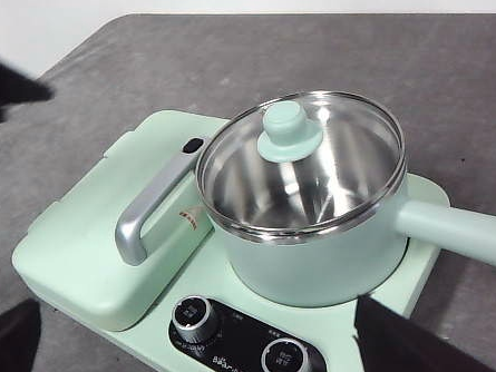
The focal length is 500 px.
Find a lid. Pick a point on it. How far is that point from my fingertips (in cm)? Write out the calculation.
Where the fingertips would meet: pixel (201, 313), depth ≈ 12.3 cm
Lid: pixel (301, 167), depth ≈ 36.2 cm
Forward = object depth - fingertip depth = 36.2 - 12.3 = 23.9 cm
Right of the fingertips ≈ 7.4 cm
Down from the fingertips ≈ -4.8 cm
Straight-line distance = sqrt(forward^2 + right^2 + down^2) = sqrt(23.9^2 + 7.4^2 + (-4.8)^2) = 25.5 cm
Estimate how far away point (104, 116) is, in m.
0.819
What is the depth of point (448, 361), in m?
0.089
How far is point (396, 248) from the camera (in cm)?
37.8
